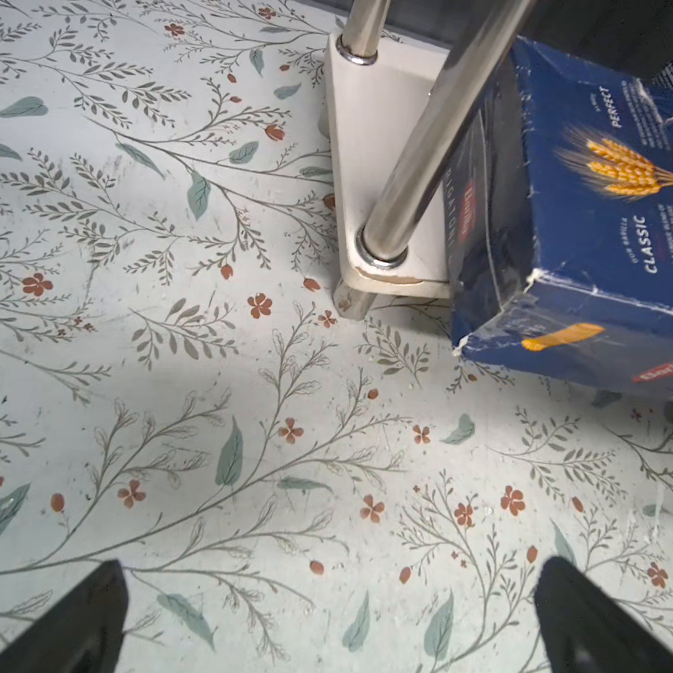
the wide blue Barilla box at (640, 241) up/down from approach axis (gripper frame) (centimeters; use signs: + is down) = -4.4
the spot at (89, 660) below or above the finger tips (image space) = below
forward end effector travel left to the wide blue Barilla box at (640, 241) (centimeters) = 11.5
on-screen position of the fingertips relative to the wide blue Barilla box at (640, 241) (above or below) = below
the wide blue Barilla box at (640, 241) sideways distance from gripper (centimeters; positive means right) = +13.4
